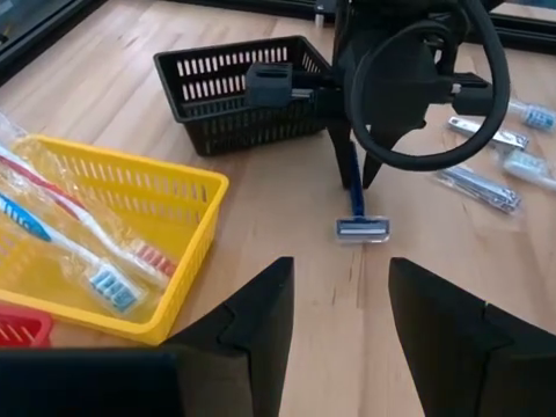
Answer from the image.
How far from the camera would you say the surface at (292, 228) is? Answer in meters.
0.298 meters
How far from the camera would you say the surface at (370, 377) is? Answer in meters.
0.225 meters
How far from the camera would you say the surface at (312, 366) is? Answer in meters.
0.230 meters
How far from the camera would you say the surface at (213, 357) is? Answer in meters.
0.048 meters
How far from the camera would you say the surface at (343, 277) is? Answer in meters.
0.270 meters
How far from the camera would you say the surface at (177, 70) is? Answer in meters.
0.373 meters
